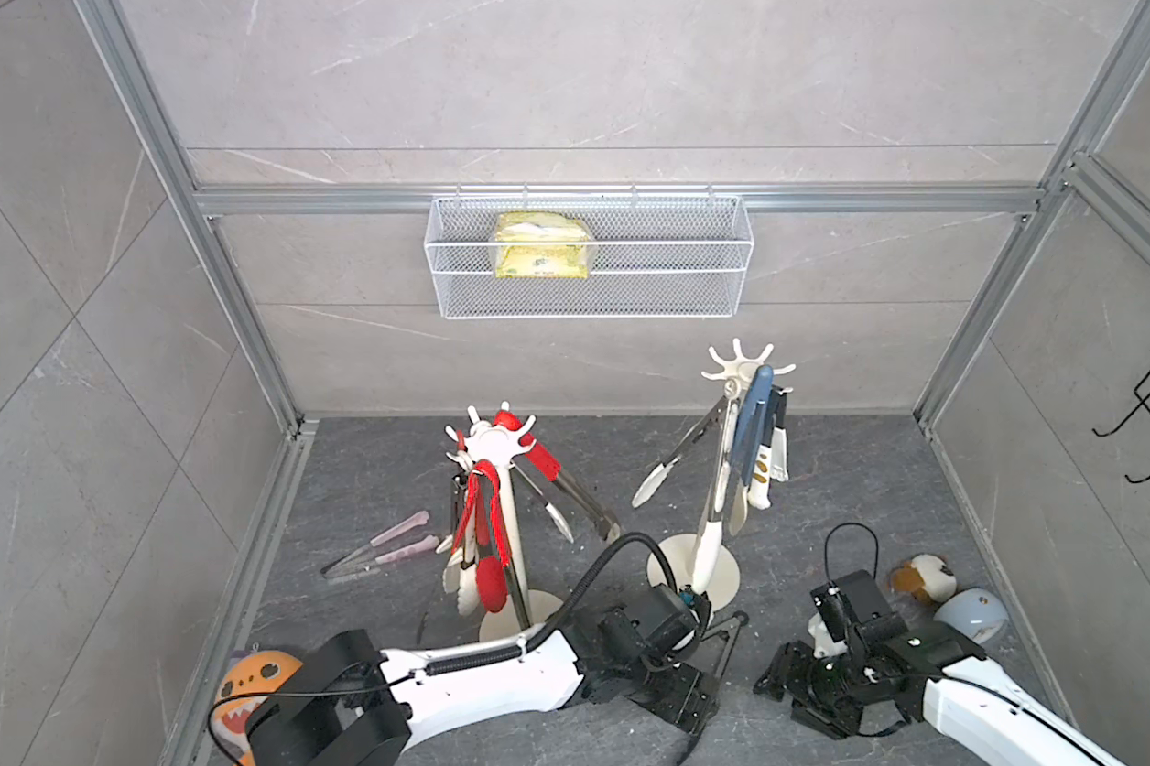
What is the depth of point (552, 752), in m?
0.852
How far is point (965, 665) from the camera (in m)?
0.568
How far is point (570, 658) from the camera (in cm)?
58.4
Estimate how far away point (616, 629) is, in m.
0.658
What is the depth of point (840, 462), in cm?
117.0
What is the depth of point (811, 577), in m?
1.019
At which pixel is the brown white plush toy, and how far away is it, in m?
(927, 575), 0.990 m
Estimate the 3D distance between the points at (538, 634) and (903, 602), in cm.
66.8
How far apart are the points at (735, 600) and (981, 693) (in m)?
0.459
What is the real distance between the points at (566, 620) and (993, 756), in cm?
36.1
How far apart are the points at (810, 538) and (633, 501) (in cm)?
37.1
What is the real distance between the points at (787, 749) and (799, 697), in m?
0.169
